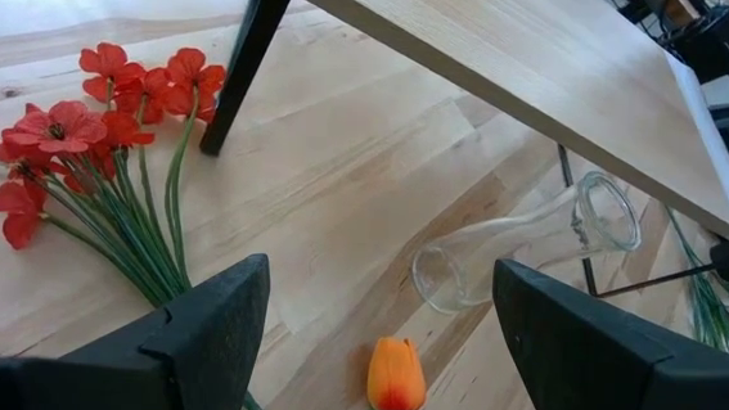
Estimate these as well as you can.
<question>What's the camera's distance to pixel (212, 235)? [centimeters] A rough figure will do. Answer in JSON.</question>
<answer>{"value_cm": 26}</answer>
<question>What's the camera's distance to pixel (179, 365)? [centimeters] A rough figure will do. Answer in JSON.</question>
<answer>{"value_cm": 6}</answer>
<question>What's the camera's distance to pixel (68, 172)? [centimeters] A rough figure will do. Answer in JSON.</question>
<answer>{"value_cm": 21}</answer>
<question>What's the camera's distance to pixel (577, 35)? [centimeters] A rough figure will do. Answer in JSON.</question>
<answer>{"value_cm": 30}</answer>
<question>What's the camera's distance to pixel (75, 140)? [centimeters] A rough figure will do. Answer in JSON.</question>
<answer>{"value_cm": 19}</answer>
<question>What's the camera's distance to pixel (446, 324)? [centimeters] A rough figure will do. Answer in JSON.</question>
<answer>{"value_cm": 32}</answer>
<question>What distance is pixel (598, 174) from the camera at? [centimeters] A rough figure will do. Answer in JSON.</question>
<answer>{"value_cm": 24}</answer>
